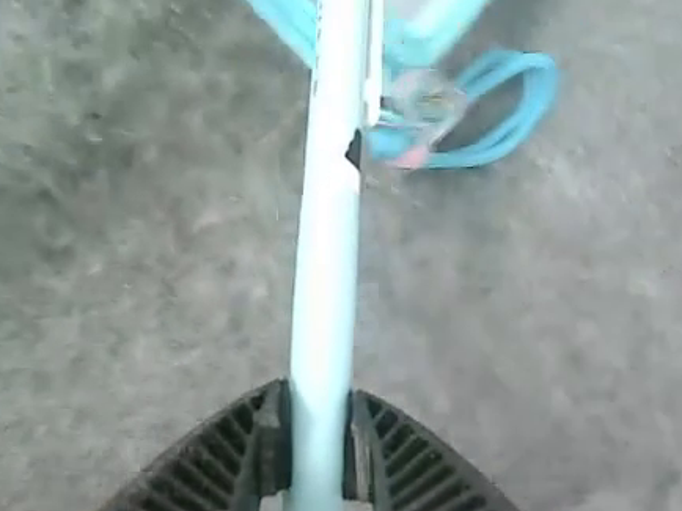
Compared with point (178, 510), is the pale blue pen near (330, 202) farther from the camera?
Yes
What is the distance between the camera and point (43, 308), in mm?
269 millimetres
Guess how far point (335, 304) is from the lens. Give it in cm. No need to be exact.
13 centimetres
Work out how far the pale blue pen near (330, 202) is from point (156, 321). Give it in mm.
160 millimetres
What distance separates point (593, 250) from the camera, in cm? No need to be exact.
31 centimetres
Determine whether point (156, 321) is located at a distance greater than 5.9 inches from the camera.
Yes
